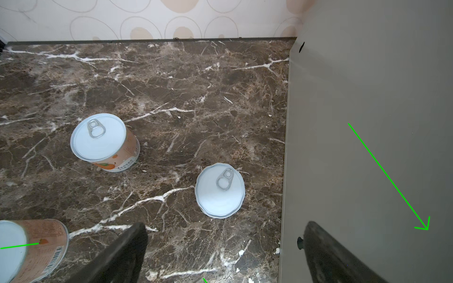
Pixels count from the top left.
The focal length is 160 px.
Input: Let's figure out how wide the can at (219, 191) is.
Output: roughly 7.4cm
